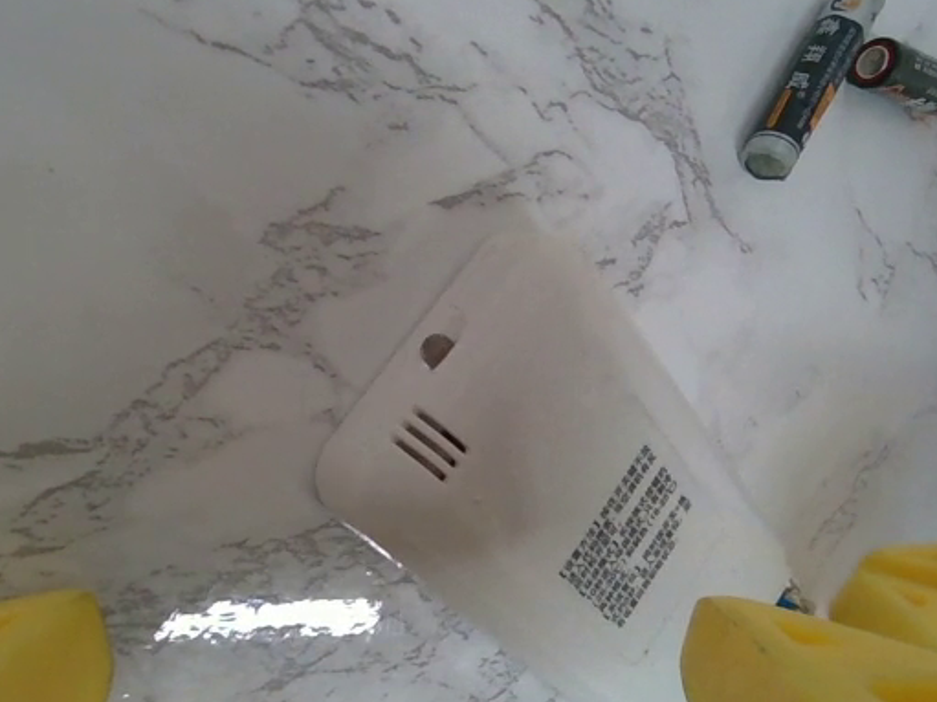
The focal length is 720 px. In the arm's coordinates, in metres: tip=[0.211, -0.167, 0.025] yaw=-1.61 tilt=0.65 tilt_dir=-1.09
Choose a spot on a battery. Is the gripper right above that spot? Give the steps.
Battery: at (831, 46)
Spot straight below the gripper: (330, 579)
Offset right in the picture ≈ 0.105 m
Offset up in the picture ≈ 0.088 m
Picture right, in the arm's axes = (cos(yaw), sin(yaw)) = (cos(-1.61), sin(-1.61)) = (-0.039, -0.999)
Picture up, in the arm's axes = (-sin(yaw), cos(yaw)) = (0.999, -0.039)
Move = offset right · picture right + offset up · picture up = 0.105 · (-0.039, -0.999) + 0.088 · (0.999, -0.039) = (0.084, -0.108) m
New position = tip + move = (0.211, -0.167) + (0.084, -0.108) = (0.295, -0.275) m
Length of the move = √(0.084² + (-0.108)²) = 0.137 m
Lined up (within 0.02 m)? 0.137 ≥ 0.02, so no
